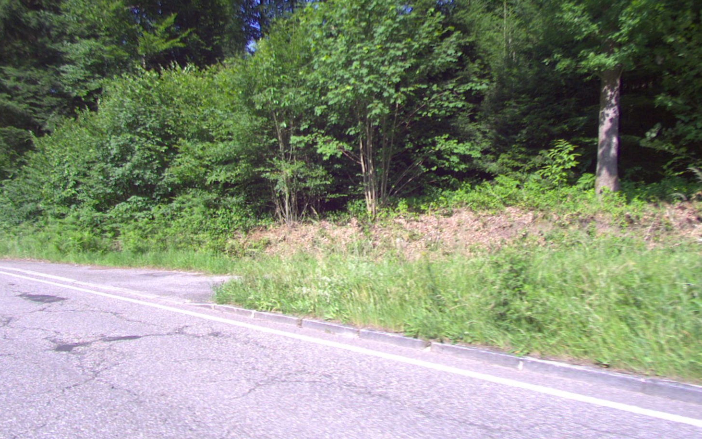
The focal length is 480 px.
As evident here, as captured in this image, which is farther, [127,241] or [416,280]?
[127,241]

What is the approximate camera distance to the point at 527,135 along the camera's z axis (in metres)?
15.6

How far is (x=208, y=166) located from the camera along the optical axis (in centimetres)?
1743

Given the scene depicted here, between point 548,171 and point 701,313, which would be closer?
point 701,313

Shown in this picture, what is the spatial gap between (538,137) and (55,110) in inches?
1005

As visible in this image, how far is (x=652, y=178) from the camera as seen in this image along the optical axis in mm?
14406

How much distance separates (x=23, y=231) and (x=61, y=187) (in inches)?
162

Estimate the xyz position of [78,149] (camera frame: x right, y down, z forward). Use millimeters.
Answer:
(-11241, -2789, 19117)

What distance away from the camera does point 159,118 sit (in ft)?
64.5

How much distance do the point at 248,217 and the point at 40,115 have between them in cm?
1621

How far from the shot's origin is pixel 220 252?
15.2 metres

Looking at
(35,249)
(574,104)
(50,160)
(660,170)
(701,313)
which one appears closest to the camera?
(701,313)

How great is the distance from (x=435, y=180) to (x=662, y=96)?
6.69 metres

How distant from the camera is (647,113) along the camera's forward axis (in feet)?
47.6

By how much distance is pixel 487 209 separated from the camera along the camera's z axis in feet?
44.4

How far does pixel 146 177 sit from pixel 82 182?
10.4ft

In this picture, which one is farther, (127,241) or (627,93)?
(127,241)

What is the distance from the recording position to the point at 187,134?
17902 millimetres

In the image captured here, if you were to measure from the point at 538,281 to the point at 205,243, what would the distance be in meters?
12.9

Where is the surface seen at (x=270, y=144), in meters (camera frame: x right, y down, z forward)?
(-2.58, -2.33, 15.13)

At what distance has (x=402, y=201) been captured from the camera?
48.6ft

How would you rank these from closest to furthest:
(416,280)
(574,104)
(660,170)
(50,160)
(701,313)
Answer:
(701,313), (416,280), (660,170), (574,104), (50,160)

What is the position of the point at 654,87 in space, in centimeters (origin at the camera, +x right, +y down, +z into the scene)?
(868, -370, 1422)
